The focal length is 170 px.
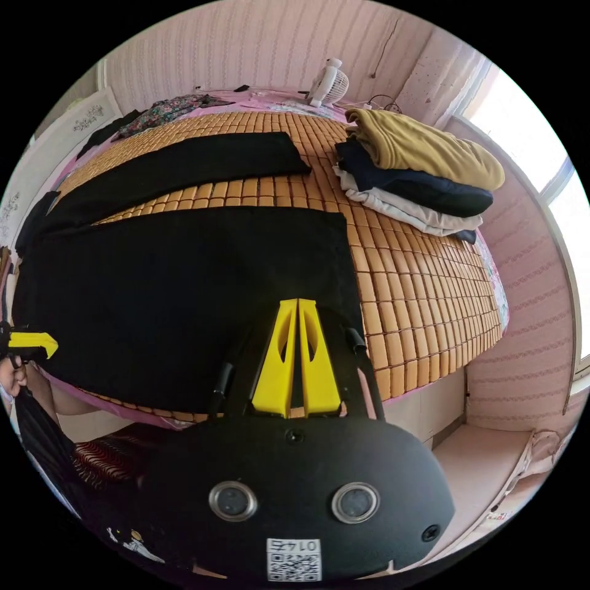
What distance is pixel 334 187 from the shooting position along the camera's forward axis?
0.821 ft

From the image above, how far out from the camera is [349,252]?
20.8cm

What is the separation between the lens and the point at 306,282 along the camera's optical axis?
0.604 ft

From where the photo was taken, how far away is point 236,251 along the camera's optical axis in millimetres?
179

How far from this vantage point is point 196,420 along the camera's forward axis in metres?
0.128

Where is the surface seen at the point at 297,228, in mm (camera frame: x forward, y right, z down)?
(203, 1, -88)

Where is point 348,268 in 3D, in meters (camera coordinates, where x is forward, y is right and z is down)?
(0.201, 0.062, -0.039)

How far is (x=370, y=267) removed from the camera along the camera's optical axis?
8.31 inches

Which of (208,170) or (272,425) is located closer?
(272,425)

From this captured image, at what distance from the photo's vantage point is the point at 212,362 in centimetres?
14.4

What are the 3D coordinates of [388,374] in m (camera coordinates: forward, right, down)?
(0.170, 0.105, 0.085)

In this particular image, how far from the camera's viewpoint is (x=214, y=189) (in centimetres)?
21.0

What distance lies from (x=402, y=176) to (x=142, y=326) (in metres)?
0.367

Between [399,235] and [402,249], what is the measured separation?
0.093 feet

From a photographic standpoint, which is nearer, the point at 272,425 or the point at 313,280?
the point at 272,425

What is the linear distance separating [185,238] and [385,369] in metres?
0.278

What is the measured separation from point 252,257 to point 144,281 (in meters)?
0.132

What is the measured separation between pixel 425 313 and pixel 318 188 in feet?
0.816

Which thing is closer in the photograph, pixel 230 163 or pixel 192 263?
pixel 192 263

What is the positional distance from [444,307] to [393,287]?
0.365 ft

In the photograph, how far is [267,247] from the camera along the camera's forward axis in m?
0.187

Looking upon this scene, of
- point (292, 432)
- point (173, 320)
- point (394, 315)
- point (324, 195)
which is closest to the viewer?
point (292, 432)

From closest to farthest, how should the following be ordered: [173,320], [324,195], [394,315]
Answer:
[173,320]
[394,315]
[324,195]
